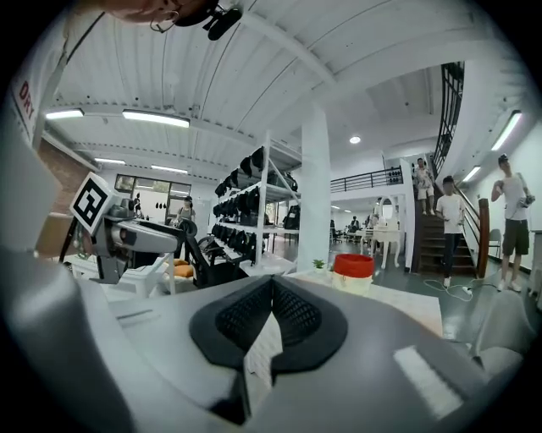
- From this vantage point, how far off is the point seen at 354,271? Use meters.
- 0.44 metres
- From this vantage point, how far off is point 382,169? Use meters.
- 5.23 metres
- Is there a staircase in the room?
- Yes, on the right side.
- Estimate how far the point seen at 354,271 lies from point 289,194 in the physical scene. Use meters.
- 1.12 metres
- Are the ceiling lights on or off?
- They are on.
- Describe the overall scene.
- This is a wide fisheye view of a large indoor space with a white ceiling, a white pillar and a staircase on the right. A gripper fills the foreground, with a tall rack of dark items beyond it and a light table holding a red and pale object. Several people are standing around, some of them near the stairs.
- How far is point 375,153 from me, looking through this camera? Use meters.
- 5.40 metres
